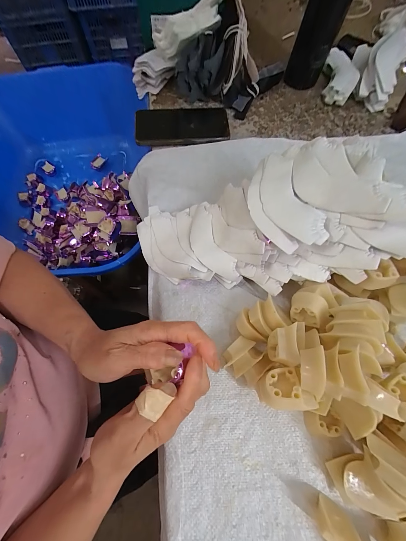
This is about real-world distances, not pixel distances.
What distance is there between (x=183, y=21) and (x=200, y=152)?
0.729 feet

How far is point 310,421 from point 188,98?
21.69 inches

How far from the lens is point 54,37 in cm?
128.4

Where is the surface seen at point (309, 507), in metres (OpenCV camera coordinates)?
(0.110, 0.248, 0.219)

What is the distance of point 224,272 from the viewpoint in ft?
0.98

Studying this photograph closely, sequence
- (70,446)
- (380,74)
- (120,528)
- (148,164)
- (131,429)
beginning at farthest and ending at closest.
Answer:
(120,528)
(380,74)
(148,164)
(70,446)
(131,429)

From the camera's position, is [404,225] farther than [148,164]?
No

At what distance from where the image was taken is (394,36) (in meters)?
0.48

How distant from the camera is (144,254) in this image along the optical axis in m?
0.33

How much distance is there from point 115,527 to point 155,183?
1.11 m

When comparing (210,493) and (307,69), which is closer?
(210,493)

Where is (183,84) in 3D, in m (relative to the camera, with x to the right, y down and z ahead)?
(-0.039, -0.325, 0.432)

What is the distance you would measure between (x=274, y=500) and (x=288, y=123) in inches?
22.55

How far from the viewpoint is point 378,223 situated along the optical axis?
23.4 cm

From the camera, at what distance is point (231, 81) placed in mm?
448

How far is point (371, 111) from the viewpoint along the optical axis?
48.1 centimetres

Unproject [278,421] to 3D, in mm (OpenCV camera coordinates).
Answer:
(86, 177, 250)

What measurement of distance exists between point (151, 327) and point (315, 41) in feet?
1.93

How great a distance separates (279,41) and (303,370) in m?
0.68

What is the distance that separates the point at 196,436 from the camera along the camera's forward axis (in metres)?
0.24

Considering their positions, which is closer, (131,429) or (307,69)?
(131,429)

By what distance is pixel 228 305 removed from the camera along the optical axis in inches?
11.85

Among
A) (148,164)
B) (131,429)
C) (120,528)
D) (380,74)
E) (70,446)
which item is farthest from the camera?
(120,528)
